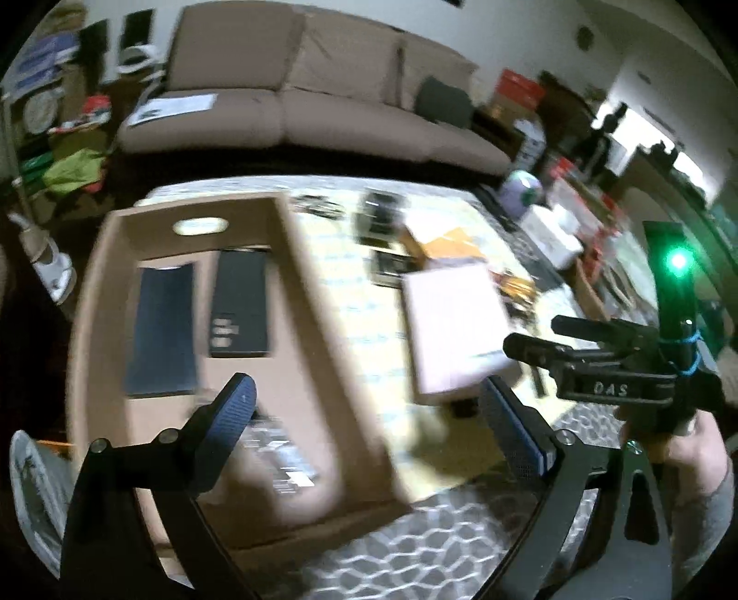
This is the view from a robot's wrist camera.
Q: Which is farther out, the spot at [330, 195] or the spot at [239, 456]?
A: The spot at [330, 195]
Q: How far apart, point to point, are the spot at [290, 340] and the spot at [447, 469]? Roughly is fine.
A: 227 millimeters
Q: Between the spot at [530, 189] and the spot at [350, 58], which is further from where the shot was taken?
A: The spot at [350, 58]
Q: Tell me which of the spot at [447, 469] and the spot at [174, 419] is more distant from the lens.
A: The spot at [447, 469]
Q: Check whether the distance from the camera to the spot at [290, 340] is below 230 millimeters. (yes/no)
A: No
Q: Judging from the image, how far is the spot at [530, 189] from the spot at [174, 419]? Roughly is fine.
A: 934 millimeters
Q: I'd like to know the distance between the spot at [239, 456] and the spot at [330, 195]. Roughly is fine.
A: 458 millimeters
